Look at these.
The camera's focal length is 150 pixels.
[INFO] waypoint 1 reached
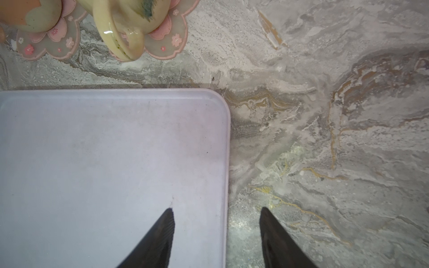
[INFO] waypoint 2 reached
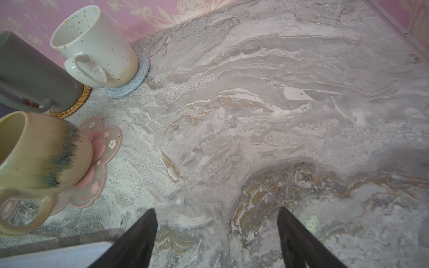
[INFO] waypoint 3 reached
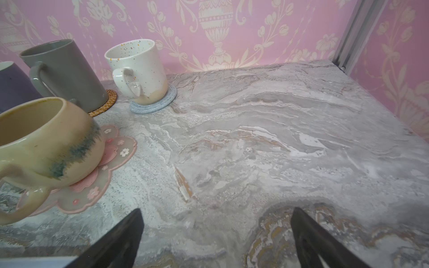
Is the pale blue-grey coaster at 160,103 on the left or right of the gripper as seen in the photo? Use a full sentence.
With the gripper as reference, the pale blue-grey coaster at 160,103 sits to the left.
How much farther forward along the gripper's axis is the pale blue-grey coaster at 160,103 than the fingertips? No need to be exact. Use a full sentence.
Ignoring sideways offset, the pale blue-grey coaster at 160,103 is ahead of the fingertips along the approach axis by 25 cm.
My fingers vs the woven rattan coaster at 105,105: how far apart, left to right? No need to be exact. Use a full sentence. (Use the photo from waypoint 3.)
The lateral move that lines the hand up with the woven rattan coaster at 105,105 is 24 cm left.
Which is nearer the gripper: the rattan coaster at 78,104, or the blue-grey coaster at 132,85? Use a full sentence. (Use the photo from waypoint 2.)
Among the rattan coaster at 78,104 and the blue-grey coaster at 132,85, the end effector's fingertips are closer to the blue-grey coaster.
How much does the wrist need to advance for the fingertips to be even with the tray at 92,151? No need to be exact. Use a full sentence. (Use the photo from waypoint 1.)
The axial distance from the jaws to the tray at 92,151 is 12 cm.
